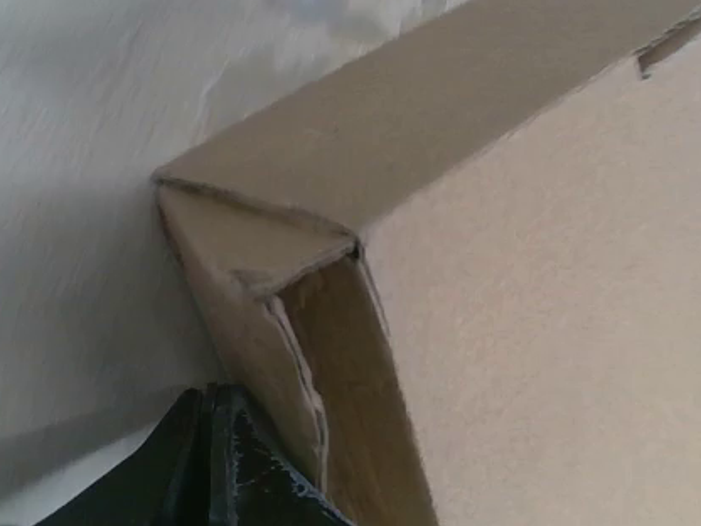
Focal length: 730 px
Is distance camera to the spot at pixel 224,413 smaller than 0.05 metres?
no
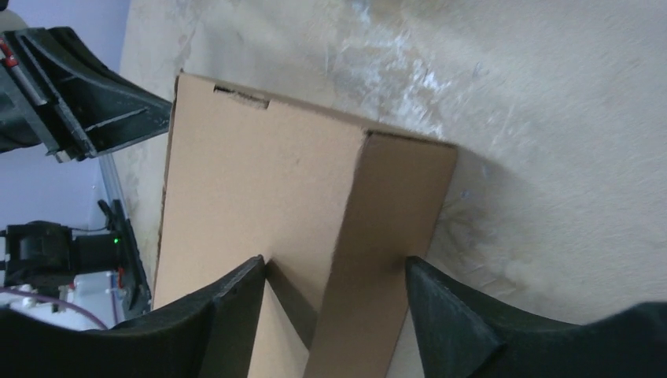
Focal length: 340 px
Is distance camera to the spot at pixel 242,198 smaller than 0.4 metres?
yes
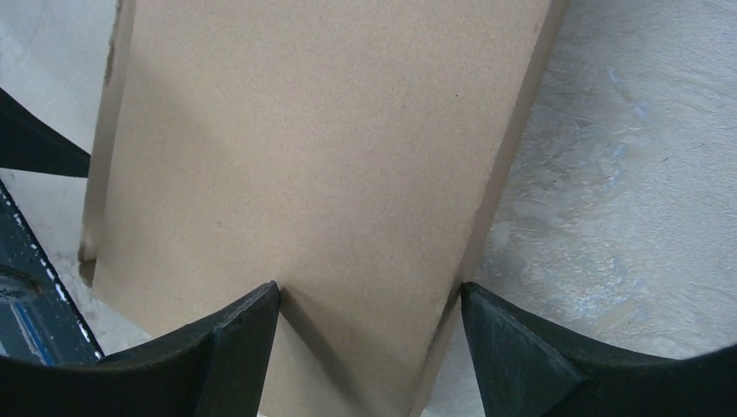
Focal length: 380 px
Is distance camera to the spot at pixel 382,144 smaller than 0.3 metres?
yes
